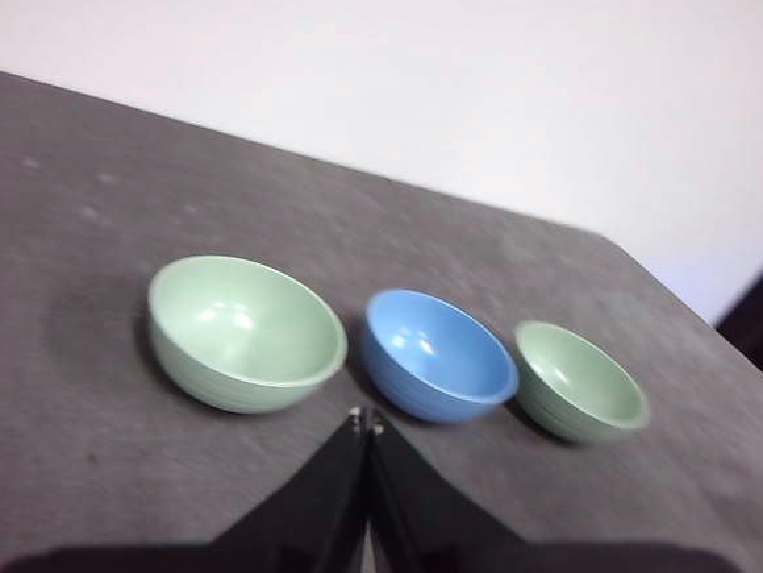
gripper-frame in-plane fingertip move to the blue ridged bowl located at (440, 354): right by 67 mm and down by 157 mm
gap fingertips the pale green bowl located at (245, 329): 339 mm
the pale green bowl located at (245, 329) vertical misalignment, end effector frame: down by 104 mm
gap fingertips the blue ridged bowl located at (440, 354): 415 mm
